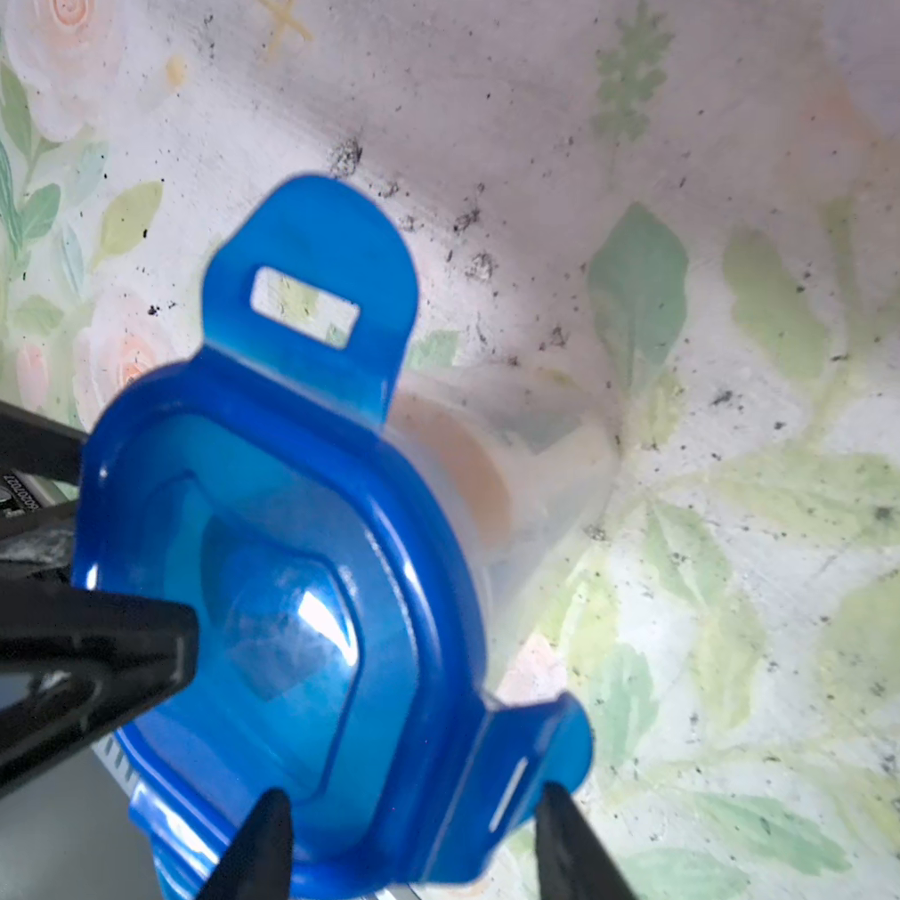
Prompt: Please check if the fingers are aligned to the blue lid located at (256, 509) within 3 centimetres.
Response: No

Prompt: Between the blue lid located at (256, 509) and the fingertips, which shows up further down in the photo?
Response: The fingertips

